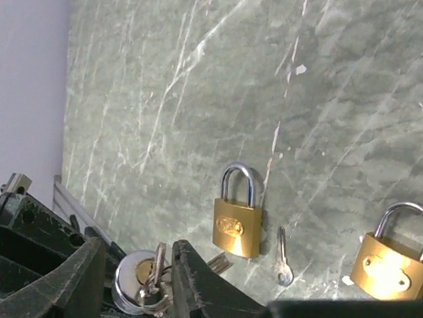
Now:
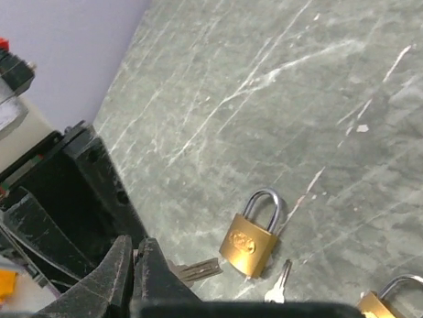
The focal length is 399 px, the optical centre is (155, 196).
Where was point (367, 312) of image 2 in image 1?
[371, 257]
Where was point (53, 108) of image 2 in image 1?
[20, 157]
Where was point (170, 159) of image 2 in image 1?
[140, 166]
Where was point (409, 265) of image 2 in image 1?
[395, 192]
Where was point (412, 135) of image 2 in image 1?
[349, 58]
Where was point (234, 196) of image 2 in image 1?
[209, 181]
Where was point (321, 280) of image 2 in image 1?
[318, 238]
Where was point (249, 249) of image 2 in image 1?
[238, 231]
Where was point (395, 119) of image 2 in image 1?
[328, 48]
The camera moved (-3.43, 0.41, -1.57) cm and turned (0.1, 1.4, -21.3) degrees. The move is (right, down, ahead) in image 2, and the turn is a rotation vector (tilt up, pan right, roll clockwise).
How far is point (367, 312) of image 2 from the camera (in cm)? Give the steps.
Same point in image 1: (371, 257)
Lens distortion: small
Without the rotation = (371, 257) rotated by (-0.1, -1.4, 21.3) degrees = (322, 329)
Disparity in x = 322 - 367 = -45 px
Pixels from centre = 322 - 155 = 167 px
Depth = (focal length * move right - pixels from centre * move ahead) / disparity = (399 * (-3.43) - 167 * (-1.57)) / (-45) = (-1368.57 - (-262.19)) / (-45) = -1106.38 / (-45) = 24.6 cm
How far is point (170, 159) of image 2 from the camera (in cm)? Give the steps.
Same point in image 1: (140, 166)
Lens distortion: small
Without the rotation = (140, 166) rotated by (-0.1, -1.4, 21.3) degrees = (142, 161)
Disparity in x = 142 - 170 = -28 px
Pixels from centre = 142 - 155 = -13 px
Depth = (focal length * move right - pixels from centre * move ahead) / disparity = (399 * (-3.43) - (-13) * (-1.57)) / (-28) = (-1368.57 - 20.41) / (-28) = -1388.98 / (-28) = 49.6 cm
